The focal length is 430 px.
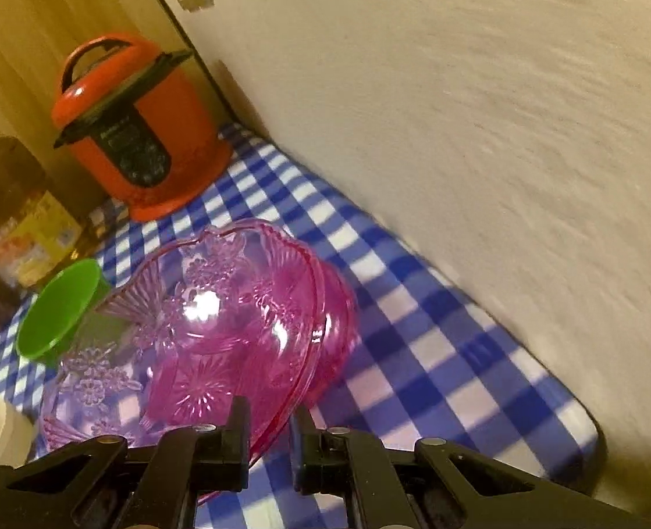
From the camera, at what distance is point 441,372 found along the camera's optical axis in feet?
0.97

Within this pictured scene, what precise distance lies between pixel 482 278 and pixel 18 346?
0.49m

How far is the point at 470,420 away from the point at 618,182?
183 millimetres

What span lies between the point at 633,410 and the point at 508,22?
204 mm

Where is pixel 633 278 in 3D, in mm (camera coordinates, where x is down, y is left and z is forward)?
(2, -134, 153)

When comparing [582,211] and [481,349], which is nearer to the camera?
[582,211]

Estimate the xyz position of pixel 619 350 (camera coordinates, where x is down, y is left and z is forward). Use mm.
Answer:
(39, -154, 185)

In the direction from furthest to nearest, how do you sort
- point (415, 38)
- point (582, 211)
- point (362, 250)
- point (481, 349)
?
point (362, 250) → point (481, 349) → point (415, 38) → point (582, 211)

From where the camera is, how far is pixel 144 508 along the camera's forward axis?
58mm

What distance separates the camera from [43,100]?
2.040 feet

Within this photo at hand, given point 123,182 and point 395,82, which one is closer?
point 395,82

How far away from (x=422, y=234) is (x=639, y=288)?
0.22 meters

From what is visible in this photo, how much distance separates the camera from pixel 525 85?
154mm

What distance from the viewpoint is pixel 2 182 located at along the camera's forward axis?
1.690 feet

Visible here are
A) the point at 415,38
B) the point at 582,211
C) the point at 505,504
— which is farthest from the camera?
the point at 415,38

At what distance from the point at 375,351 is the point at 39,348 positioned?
16.01 inches

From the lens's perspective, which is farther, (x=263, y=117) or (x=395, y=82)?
(x=263, y=117)

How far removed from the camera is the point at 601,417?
22.5 cm

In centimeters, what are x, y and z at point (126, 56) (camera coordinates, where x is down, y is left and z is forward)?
(-29.7, 26.2, 50.8)

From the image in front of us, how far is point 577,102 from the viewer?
0.441ft

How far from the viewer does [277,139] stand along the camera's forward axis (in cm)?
63.5

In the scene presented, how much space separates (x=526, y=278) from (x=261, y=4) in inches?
11.96

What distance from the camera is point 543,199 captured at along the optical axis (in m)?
0.19
